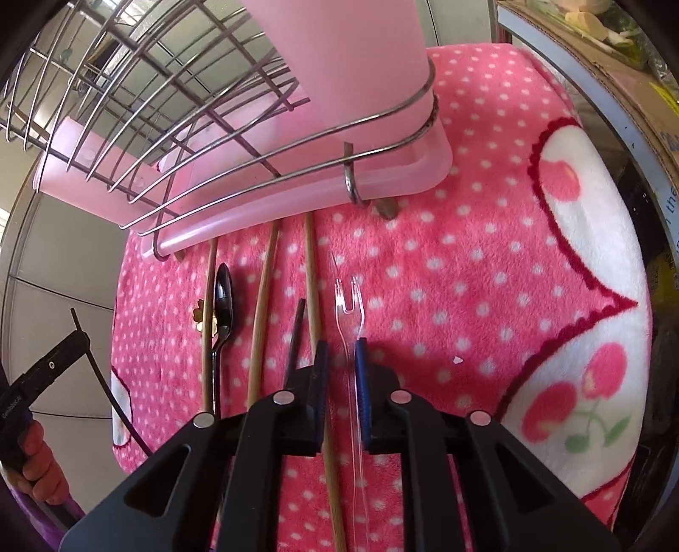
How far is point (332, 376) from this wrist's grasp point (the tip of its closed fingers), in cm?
1.6

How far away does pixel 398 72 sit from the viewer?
71 millimetres

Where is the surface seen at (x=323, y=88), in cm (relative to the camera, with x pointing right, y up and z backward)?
(-0.7, 7.3, -8.0)

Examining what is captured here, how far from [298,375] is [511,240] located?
12.1 cm

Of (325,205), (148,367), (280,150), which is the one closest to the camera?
(280,150)

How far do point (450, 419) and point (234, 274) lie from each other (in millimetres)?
163

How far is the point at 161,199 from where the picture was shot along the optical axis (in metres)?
0.180

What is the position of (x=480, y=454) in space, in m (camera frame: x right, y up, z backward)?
(0.036, -0.045, -0.049)

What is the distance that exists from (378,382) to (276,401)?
3.6 cm

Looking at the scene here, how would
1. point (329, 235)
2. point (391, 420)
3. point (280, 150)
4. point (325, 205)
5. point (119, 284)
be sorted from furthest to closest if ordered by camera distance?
point (119, 284)
point (329, 235)
point (325, 205)
point (280, 150)
point (391, 420)

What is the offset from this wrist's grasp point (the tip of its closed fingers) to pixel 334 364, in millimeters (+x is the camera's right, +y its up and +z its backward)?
(-5, -8, -5)

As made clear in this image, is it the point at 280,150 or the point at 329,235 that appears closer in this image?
the point at 280,150

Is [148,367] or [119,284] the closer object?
[148,367]

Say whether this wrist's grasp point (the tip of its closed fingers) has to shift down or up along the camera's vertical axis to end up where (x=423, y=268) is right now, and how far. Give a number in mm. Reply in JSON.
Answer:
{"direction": "up", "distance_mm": 43}

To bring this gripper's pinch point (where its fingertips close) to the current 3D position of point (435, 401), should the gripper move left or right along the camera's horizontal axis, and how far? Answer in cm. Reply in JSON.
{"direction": "right", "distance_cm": 4.4}

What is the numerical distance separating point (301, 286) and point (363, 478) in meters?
0.117

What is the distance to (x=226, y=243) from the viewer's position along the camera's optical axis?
0.626 feet

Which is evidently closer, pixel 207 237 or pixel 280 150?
pixel 280 150

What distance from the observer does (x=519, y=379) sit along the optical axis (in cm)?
9.6

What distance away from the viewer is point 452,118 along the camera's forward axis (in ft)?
0.467

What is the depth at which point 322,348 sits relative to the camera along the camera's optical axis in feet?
0.375

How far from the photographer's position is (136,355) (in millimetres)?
208

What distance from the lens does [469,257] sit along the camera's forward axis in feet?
0.399

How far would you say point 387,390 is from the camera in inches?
3.30

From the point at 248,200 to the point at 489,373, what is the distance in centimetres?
15.9

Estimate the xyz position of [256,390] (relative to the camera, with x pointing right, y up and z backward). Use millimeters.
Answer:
(-52, -67, -144)

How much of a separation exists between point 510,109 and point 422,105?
0.098 m
